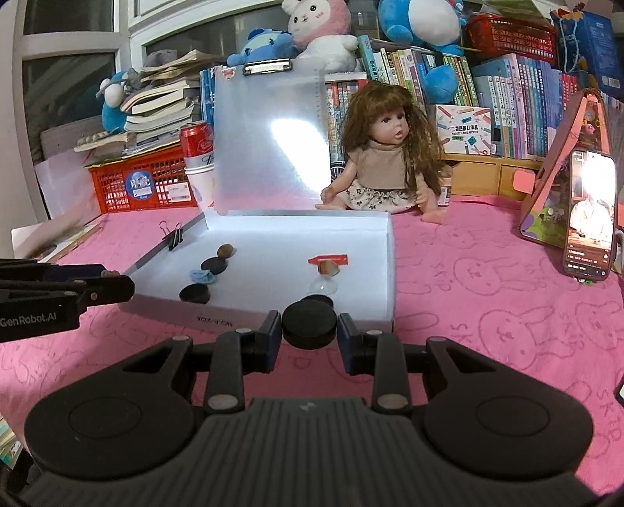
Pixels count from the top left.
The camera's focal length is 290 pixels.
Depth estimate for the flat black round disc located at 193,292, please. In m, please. Approximately 0.300 m
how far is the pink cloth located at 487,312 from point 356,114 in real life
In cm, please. Approximately 34.6 cm
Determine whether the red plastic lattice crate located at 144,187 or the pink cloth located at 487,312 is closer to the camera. The pink cloth
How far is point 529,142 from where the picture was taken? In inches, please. Approximately 18.4 in
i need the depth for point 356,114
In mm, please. Approximately 427 mm
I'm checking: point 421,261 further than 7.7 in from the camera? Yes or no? Yes
